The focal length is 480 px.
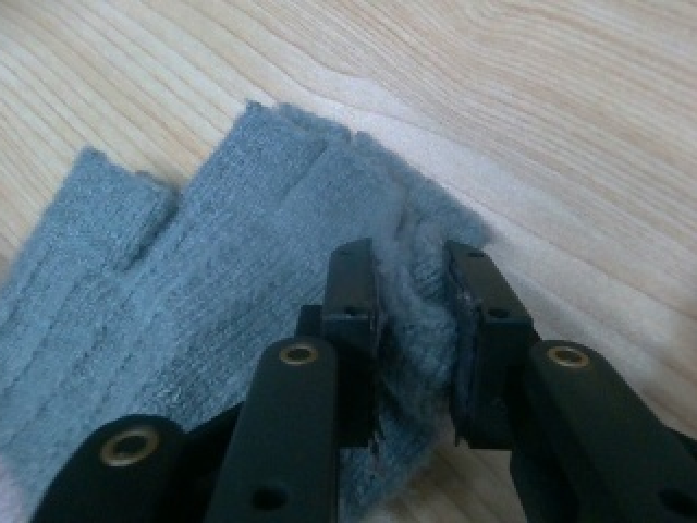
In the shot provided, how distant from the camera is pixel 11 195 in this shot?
6.12 inches

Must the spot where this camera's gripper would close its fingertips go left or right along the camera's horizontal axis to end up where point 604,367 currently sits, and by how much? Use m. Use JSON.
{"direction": "right", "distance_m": 0.025}

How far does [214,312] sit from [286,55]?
0.099 meters

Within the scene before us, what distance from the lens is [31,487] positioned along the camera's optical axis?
0.093 m

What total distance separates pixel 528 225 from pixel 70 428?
11.3 centimetres

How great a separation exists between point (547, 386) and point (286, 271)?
5.3 centimetres

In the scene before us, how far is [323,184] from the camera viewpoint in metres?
0.101

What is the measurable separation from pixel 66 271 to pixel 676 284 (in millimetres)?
139

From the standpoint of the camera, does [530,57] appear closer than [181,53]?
Yes

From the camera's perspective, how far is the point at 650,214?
115mm

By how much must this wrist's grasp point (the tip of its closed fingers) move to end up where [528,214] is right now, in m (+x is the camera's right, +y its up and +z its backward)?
(0.035, 0.018, -0.009)

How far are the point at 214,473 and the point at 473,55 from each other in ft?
0.435

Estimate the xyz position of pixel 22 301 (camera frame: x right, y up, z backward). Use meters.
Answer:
(-0.073, -0.009, -0.108)

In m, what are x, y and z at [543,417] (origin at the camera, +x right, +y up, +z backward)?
(0.026, -0.020, -0.062)

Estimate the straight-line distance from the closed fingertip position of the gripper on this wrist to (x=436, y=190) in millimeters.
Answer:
29

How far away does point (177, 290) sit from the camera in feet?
0.320

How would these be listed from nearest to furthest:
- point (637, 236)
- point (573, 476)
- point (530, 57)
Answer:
point (573, 476), point (637, 236), point (530, 57)

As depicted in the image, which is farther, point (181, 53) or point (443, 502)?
point (181, 53)

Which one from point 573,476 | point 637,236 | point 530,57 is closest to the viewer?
point 573,476

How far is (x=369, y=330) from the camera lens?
71 millimetres

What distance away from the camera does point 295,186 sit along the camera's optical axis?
102mm

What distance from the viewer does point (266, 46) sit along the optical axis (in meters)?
0.158

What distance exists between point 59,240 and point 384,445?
0.085 metres

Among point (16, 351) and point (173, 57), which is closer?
point (16, 351)

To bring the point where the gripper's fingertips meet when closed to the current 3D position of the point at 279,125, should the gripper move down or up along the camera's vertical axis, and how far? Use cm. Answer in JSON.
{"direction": "up", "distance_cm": 3.9}

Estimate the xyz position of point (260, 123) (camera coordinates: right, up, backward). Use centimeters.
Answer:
(-2.1, 3.4, -11.5)

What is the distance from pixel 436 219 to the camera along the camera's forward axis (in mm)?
102
